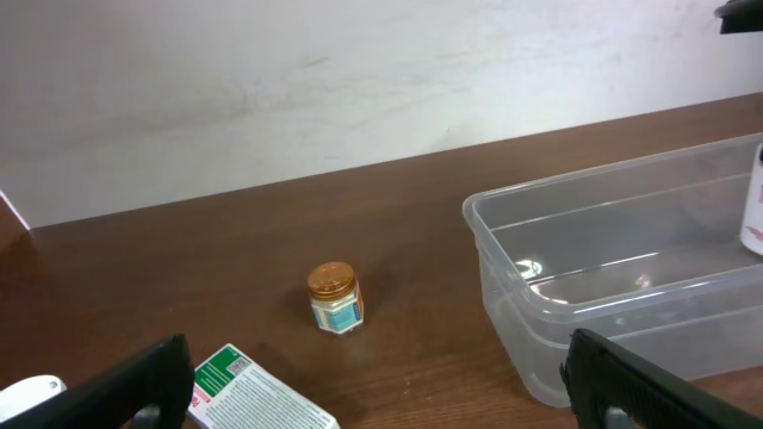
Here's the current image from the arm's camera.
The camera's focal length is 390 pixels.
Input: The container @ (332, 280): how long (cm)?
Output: Estimated 6.0 cm.
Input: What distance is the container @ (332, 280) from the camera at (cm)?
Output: The depth is 31.5 cm.
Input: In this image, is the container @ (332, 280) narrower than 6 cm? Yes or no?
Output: Yes
